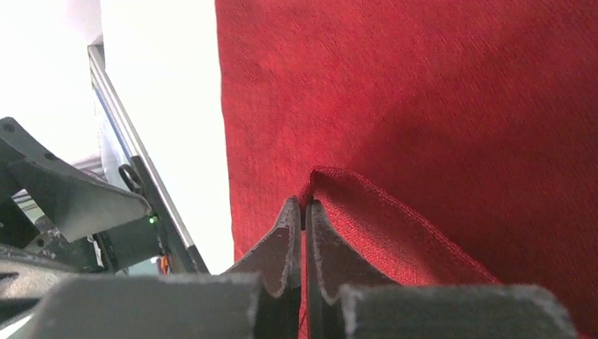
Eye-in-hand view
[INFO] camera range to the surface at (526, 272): 10.2 cm.
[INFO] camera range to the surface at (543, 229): 9.7 cm.
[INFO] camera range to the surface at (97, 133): 70.3 cm.
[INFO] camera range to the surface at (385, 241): 13.3 cm.
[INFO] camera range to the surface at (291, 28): 15.9 cm.
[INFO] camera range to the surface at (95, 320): 3.2 cm.
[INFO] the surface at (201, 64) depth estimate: 26.4 cm.
